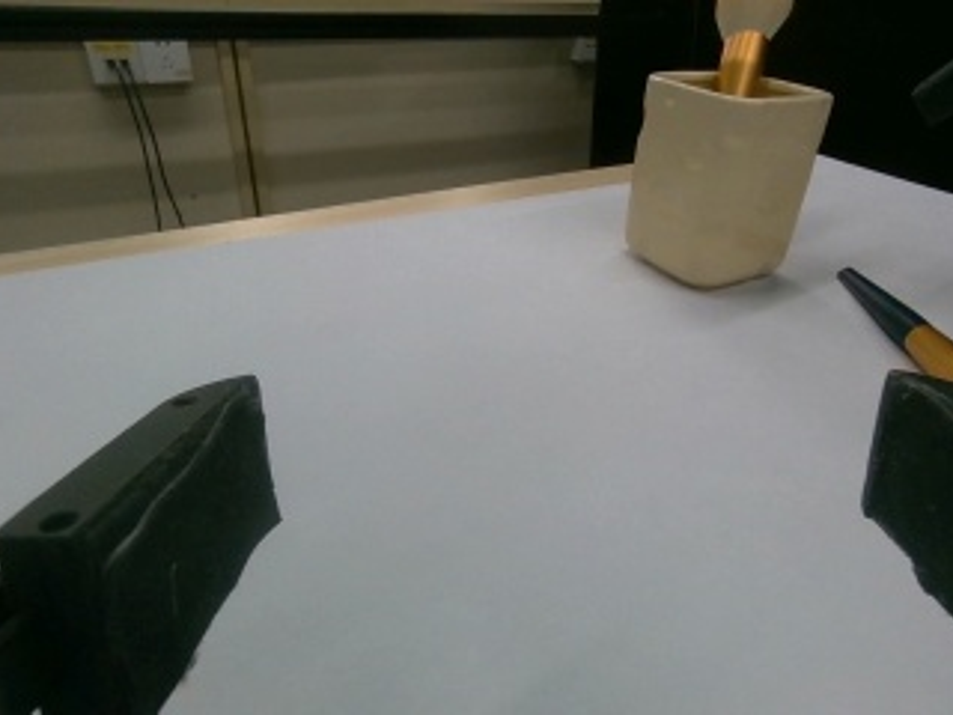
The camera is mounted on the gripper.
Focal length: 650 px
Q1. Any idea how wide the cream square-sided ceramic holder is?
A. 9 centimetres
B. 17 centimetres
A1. A

